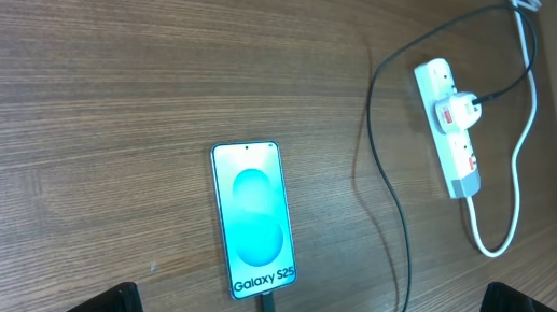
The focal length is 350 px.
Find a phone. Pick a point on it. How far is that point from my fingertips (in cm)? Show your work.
Where the fingertips would meet: at (310, 300), depth ≈ 9.5 cm
Phone: at (247, 164), depth ≈ 33.6 cm
Forward = object depth - fingertip depth = 33.6 - 9.5 = 24.1 cm
Right of the fingertips ≈ -6.3 cm
Down from the fingertips ≈ -4.7 cm
Total distance = sqrt(forward^2 + right^2 + down^2) = sqrt(24.1^2 + (-6.3)^2 + (-4.7)^2) = 25.3 cm
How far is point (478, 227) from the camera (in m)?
0.555
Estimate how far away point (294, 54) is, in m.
0.391
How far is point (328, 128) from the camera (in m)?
0.406
